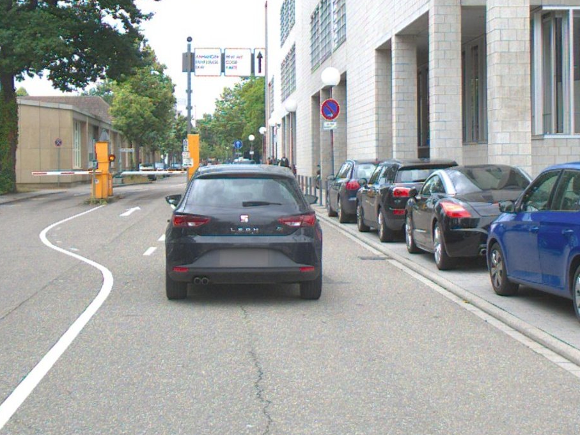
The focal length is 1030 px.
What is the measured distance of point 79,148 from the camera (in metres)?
73.5

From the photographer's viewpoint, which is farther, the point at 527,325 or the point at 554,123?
the point at 554,123

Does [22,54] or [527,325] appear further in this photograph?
[22,54]

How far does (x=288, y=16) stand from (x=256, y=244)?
208 ft

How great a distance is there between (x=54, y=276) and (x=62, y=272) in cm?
48

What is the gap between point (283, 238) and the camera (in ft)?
34.5

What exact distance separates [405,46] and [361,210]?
9262 mm

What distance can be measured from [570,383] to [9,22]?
132ft

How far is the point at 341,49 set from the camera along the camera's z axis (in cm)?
4271

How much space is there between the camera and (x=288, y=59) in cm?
7253

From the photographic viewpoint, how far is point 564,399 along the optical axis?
6.88m

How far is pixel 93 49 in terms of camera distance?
5116 centimetres

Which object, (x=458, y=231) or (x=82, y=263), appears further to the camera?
(x=82, y=263)

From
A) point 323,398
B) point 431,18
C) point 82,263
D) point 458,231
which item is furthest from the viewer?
point 431,18

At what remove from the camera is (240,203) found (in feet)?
34.8

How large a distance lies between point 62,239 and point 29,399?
13854mm

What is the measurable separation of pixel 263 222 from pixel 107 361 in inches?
118

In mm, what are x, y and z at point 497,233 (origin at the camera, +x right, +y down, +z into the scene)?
(2360, 172, 11808)

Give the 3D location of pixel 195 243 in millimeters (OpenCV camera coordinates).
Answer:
(-969, 256, 10666)

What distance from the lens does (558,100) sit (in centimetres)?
2753

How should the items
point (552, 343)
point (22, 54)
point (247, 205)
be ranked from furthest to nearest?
point (22, 54), point (247, 205), point (552, 343)

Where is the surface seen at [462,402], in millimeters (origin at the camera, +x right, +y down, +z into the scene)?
(1110, 1132, 6738)

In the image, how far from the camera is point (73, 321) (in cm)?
983
